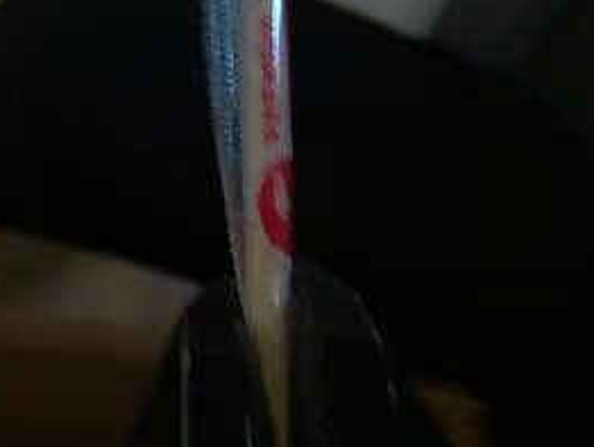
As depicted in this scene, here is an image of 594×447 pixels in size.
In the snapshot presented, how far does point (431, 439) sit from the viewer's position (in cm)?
8.0

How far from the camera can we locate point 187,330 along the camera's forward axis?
0.285 feet

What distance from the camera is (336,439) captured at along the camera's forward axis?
0.075 metres

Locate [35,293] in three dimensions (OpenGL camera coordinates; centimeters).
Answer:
(-14.2, -3.8, -49.0)

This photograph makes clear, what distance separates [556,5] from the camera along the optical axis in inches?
21.28

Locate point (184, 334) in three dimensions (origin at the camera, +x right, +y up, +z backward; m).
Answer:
(-0.011, -0.010, -0.086)

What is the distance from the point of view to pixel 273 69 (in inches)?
4.03

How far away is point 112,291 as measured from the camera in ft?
1.635

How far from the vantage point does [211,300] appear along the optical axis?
0.095 meters

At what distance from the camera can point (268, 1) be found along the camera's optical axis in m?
0.107

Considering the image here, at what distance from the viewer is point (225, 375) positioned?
8.1cm
